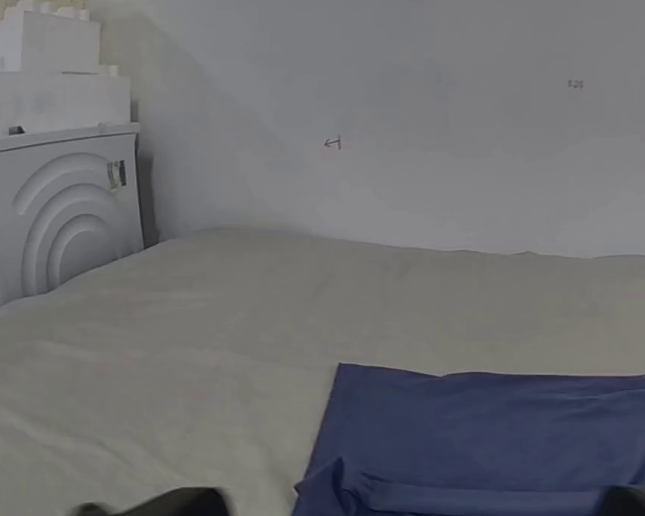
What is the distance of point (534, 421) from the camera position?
1.182 ft

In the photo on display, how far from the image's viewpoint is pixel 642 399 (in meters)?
0.36

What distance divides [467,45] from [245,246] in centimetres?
76.2

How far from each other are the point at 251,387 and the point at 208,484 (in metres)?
0.15

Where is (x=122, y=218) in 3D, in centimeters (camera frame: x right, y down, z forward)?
(-59.2, -12.0, 118.1)

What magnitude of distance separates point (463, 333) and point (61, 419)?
0.53 meters

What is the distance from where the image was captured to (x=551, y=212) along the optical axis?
3.339ft

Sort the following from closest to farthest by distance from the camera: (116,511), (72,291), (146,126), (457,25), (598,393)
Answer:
(116,511) → (598,393) → (72,291) → (457,25) → (146,126)

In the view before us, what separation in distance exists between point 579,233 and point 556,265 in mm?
211

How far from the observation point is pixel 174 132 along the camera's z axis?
51.36 inches

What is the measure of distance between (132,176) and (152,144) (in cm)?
18.0

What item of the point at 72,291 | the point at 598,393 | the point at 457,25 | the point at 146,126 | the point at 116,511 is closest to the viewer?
the point at 116,511

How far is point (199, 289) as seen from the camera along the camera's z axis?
0.76m

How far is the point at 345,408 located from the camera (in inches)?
16.38

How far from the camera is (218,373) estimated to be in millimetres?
490

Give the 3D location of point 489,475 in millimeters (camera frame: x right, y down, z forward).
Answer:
(135, 184, 307)

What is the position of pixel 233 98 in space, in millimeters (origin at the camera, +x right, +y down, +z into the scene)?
(-278, -471, 1216)

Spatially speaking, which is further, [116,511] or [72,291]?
[72,291]

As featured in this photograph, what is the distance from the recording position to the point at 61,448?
14.11 inches

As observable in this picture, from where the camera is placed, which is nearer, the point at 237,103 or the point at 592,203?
the point at 592,203

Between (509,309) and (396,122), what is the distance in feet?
2.10

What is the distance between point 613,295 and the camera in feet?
2.23

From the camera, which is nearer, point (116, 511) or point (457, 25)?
point (116, 511)
